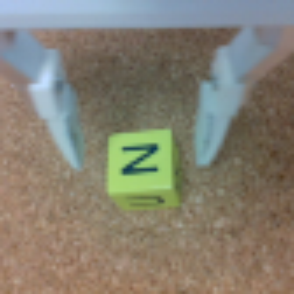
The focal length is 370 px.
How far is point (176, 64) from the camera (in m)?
0.256
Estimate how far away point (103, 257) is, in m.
0.213
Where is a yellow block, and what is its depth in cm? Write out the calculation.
Position in the image: (145, 166)
Edges: (110, 169), (176, 169)
Size in pixels = 176 - 110 = 66 px
Real size ~ 3.5 cm
Distance = focal length * real size / size in pixels = 370 * 3.5 / 66 = 19.6 cm
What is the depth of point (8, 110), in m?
0.271
